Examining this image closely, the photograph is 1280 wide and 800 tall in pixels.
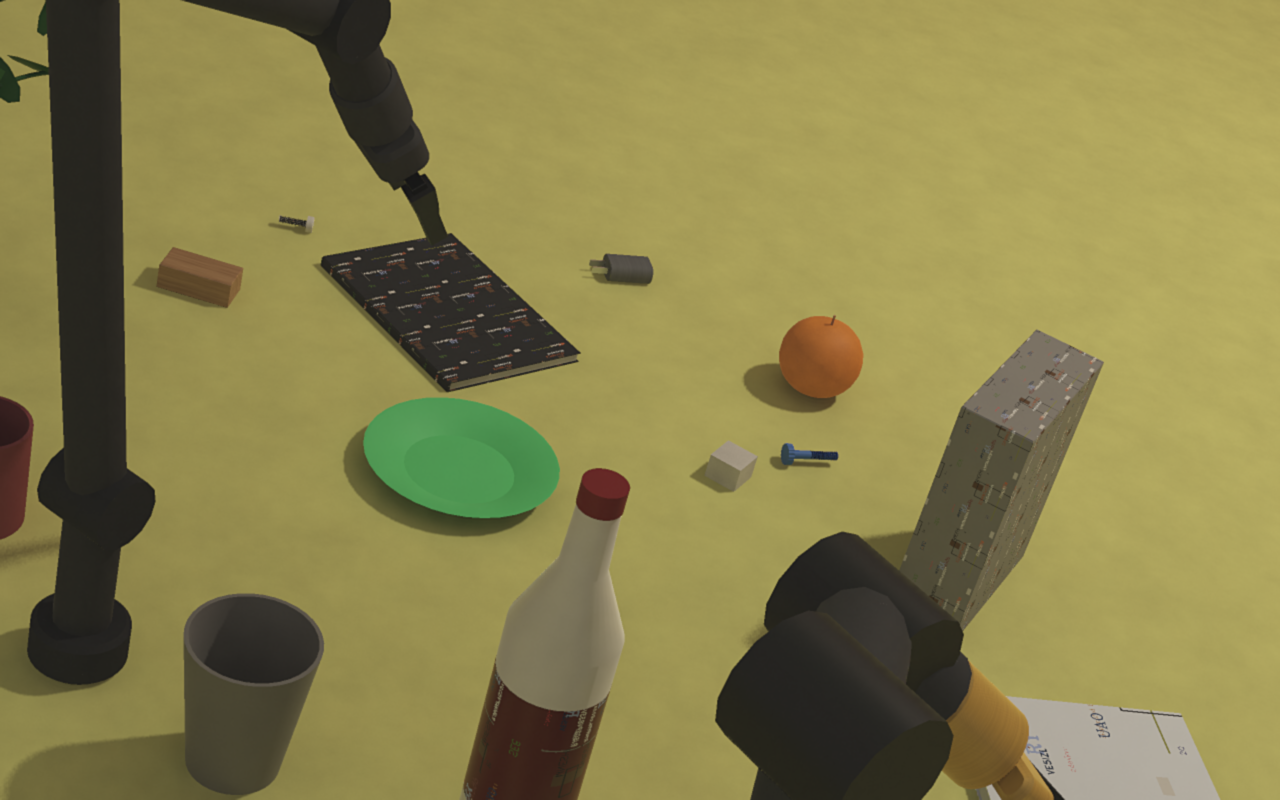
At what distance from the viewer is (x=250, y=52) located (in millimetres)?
2349

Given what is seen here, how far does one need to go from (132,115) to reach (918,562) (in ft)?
3.05

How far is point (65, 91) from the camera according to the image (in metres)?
1.24

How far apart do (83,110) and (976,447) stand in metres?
0.75

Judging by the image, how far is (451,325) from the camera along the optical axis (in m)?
1.98

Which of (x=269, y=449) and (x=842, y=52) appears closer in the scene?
(x=269, y=449)

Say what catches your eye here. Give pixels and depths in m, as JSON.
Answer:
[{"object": "block", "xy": [731, 466], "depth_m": 1.877}, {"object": "charger", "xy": [624, 268], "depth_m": 2.121}]

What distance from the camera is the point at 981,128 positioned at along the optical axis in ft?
8.61

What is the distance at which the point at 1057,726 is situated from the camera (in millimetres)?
1700

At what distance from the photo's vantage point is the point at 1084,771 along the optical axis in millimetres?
1663

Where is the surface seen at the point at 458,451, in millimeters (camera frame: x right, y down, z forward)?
(-151, 43, 1835)

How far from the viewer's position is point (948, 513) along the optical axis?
172.9cm

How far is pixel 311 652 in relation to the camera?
145.6cm

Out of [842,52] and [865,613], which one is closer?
[865,613]

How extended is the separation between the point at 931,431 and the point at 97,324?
0.92m

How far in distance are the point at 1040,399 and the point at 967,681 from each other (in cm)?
41.0

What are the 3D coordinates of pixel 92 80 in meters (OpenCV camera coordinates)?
(-0.305, -0.178, 1.231)

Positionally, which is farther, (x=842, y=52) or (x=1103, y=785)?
(x=842, y=52)
